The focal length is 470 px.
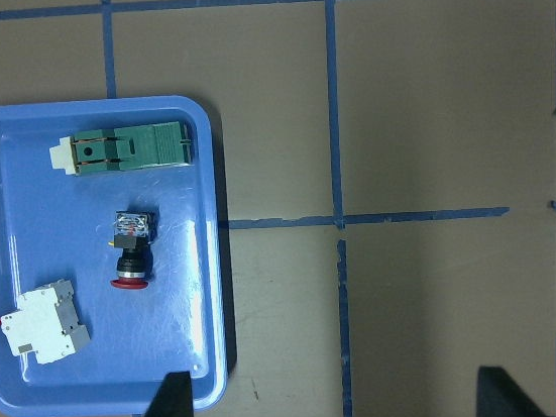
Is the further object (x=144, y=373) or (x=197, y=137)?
(x=144, y=373)

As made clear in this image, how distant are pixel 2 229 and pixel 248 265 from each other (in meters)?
0.273

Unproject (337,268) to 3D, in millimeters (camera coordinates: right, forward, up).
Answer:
(65, 512, -65)

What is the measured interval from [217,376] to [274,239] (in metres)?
0.157

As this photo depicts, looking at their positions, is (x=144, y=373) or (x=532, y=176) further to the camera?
(x=144, y=373)

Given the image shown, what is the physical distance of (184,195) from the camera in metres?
0.514

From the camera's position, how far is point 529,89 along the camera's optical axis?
0.490 metres

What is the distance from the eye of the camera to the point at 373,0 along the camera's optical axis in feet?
1.615

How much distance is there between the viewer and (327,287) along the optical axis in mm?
514

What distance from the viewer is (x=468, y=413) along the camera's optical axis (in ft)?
1.688

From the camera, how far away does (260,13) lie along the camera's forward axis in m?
0.499

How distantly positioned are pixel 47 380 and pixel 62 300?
0.103 metres

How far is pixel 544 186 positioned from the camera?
495mm

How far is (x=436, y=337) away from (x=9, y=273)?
0.478 metres

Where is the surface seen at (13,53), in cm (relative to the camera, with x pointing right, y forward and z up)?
(-28.5, 51.4, 16.8)

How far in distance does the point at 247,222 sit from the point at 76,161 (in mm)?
186

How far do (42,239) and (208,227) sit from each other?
0.191 m

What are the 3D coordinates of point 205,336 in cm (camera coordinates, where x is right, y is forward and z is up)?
(-8.1, 52.2, -14.3)

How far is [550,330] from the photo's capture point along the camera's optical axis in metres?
0.505

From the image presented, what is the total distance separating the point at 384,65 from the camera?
0.496m

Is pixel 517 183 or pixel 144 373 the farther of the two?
pixel 144 373
